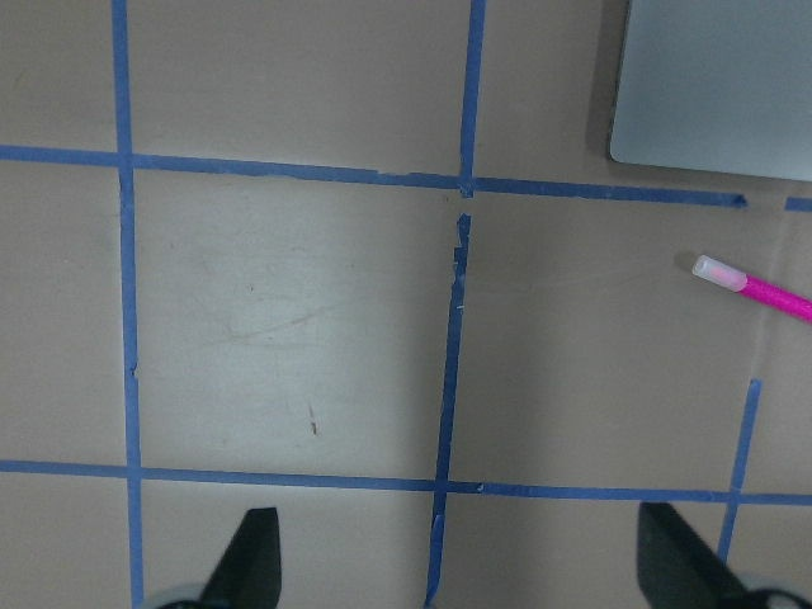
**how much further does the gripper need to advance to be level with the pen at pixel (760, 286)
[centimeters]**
That'd be 28.6cm.

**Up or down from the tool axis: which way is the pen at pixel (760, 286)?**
Move the gripper up.

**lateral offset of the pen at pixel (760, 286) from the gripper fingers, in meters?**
For the pen at pixel (760, 286): 0.247m right.

